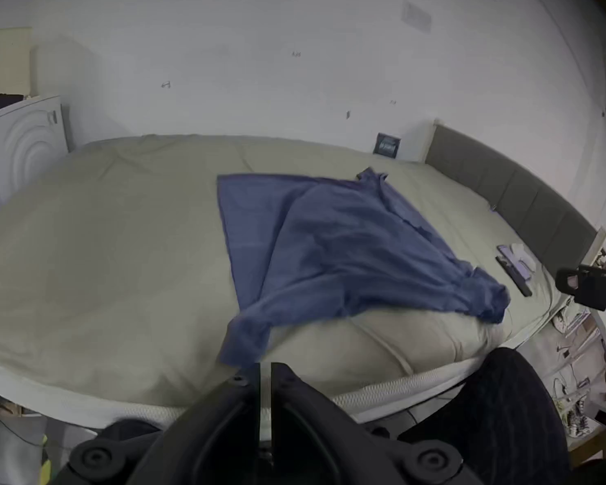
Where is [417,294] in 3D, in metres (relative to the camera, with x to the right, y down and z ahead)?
(0.180, 0.077, 0.331)

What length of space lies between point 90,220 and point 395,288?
52.6 cm

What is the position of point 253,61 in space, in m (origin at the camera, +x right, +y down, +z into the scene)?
(-0.205, -0.907, 0.914)

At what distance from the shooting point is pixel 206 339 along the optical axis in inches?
8.22

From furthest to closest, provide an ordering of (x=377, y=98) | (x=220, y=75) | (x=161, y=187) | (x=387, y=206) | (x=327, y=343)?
(x=377, y=98) → (x=220, y=75) → (x=387, y=206) → (x=161, y=187) → (x=327, y=343)

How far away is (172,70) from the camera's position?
2.707 ft

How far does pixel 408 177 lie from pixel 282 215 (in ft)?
2.168

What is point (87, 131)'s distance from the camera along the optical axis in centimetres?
82.4

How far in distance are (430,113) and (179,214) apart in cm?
163.1

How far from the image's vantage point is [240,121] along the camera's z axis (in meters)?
1.100

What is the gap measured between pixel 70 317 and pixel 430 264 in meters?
0.561

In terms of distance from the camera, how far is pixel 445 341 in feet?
0.941

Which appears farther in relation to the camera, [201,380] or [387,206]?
[387,206]

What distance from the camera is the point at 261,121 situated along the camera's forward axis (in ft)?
3.700

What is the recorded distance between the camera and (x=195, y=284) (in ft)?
0.841

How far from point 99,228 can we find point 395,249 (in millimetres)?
509

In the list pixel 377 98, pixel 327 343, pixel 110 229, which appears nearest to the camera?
pixel 327 343

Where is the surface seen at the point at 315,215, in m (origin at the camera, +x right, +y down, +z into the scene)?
(0.023, -0.048, 0.410)

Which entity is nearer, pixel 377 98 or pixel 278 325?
pixel 278 325

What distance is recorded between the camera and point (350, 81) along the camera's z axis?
3.549ft

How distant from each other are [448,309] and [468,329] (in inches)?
2.23

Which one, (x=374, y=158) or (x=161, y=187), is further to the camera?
(x=374, y=158)

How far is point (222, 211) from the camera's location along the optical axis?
1.274 ft
